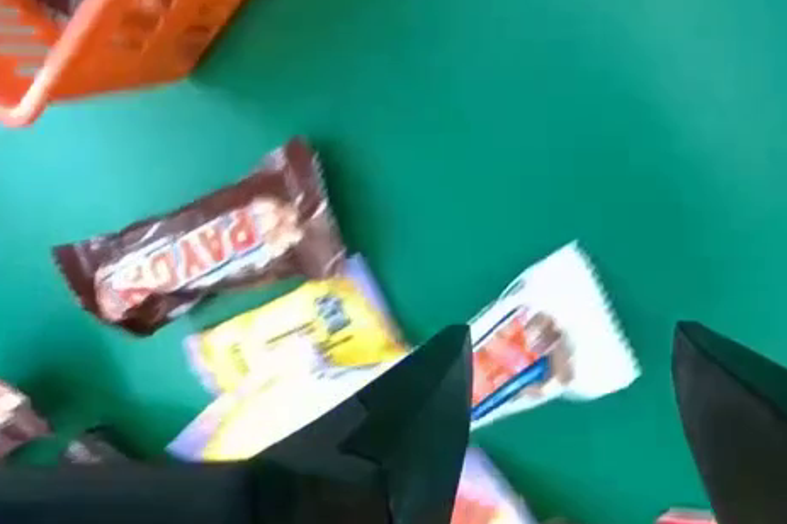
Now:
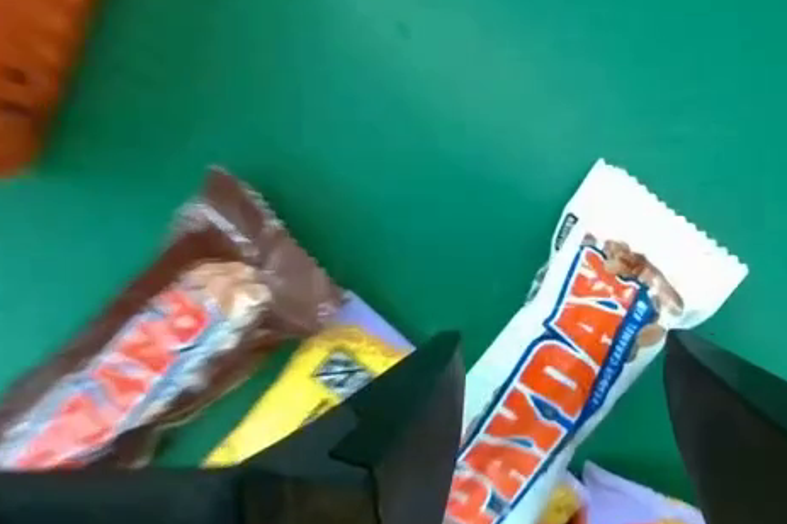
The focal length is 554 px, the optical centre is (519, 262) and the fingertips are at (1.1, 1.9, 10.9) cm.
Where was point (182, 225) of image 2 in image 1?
[264, 166]
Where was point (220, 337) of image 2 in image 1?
[259, 256]
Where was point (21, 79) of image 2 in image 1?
[208, 13]
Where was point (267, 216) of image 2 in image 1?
[317, 185]
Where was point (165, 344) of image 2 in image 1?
[226, 245]
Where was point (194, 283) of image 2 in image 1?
[258, 211]
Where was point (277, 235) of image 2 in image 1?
[319, 203]
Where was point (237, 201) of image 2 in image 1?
[302, 166]
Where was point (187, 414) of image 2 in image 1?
[224, 291]
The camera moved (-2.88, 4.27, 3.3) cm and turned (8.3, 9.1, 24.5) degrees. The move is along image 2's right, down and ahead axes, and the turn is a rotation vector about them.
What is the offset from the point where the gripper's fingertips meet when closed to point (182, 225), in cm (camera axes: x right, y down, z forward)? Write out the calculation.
Same point in image 1: (264, 166)
Lens distortion: small
Corrected for the turn = (264, 166) rotated by (-8.3, -9.1, -24.5) degrees = (149, 384)
Parallax in y = 384 − 225 = 159 px
Pixels from centre = 384 − 262 = 122 px
Depth = (focal length × move down − pixels from centre × move ahead) / parallax = (554 × 4.27 − 122 × 3.3) / 159 = (2365.58 − 402.6) / 159 = 1962.98 / 159 = 12.3 cm
Right of the camera = (x − centre x) × depth / focal length = (182 − 519) × 12.3 / 554 = -7.5 cm
Down from the camera = (y − centre y) × depth / focal length = (225 − 262) × 12.3 / 554 = -0.8 cm
From the fingertips = (right, down, depth) − fingertips = (-7.5, -0.8, 12.3) − (1.1, 1.9, 10.9) = (-8.6, -2.7, 1.4) cm
Between the fingers? no
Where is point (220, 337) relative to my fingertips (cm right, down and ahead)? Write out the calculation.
Same point in image 1: (259, 256)
Lens distortion: small
Corrected for the turn = (259, 256) rotated by (-8.3, -9.1, -24.5) degrees = (179, 480)
Parallax in y = 480 − 337 = 143 px
Pixels from centre = 480 − 262 = 218 px
Depth = (focal length × move down − pixels from centre × move ahead) / parallax = (554 × 4.27 − 218 × 3.3) / 143 = (2365.58 − 719.4) / 143 = 1646.18 / 143 = 11.5 cm
Right of the camera = (x − centre x) × depth / focal length = (220 − 519) × 11.5 / 554 = -6.2 cm
Down from the camera = (y − centre y) × depth / focal length = (337 − 262) × 11.5 / 554 = 1.6 cm
From the fingertips = (right, down, depth) − fingertips = (-6.2, 1.6, 11.5) − (1.1, 1.9, 10.9) = (-7.3, -0.3, 0.6) cm
Between the fingers? no
